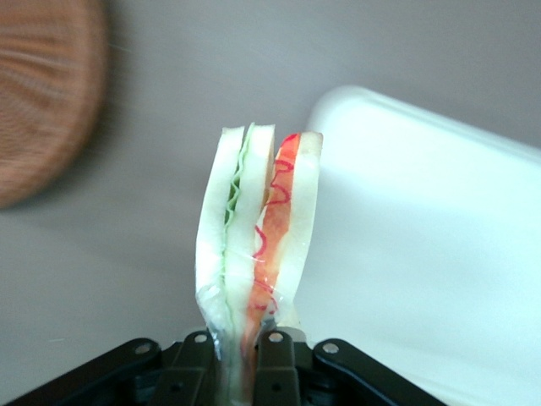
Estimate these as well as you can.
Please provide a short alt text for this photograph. A black gripper holds a wrapped sandwich above a grey surface.
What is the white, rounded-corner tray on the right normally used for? It is normally used for holding or carrying items.
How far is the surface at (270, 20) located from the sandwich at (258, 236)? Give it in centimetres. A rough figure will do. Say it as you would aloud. twenty-two centimetres
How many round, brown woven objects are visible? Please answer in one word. One
